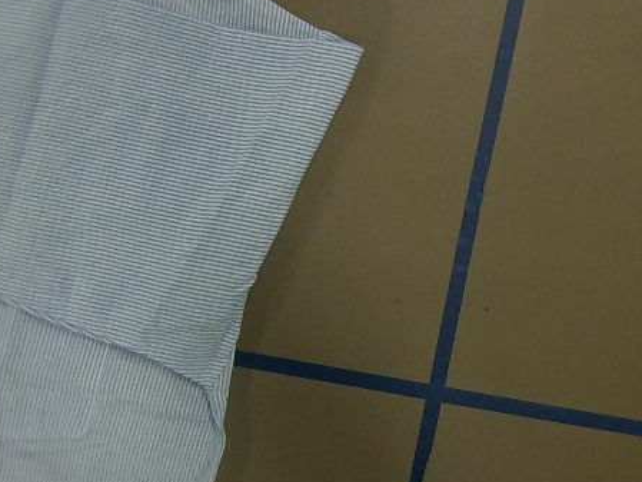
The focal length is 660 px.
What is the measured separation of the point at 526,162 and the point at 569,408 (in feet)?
0.509

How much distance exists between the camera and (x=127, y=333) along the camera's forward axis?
0.391m

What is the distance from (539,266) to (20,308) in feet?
1.022

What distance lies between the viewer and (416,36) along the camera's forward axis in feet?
1.302

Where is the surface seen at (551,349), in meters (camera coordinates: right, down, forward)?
(0.142, 0.067, 0.403)

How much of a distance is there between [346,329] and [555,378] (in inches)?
5.25

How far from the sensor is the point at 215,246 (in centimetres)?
38.8

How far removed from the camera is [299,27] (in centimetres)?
39.4

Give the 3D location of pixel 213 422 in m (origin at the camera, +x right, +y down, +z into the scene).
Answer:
(-0.064, 0.109, 0.399)

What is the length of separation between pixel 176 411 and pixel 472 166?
0.761 ft

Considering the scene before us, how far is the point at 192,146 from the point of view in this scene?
1.291 ft

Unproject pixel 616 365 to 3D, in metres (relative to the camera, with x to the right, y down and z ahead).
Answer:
(0.184, 0.078, 0.404)

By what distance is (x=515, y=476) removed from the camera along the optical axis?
405mm

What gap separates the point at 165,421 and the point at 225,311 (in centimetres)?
7.9

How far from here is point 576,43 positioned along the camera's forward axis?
1.304ft

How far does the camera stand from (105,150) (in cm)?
39.2

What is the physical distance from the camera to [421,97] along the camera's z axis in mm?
398

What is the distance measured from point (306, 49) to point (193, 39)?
66mm
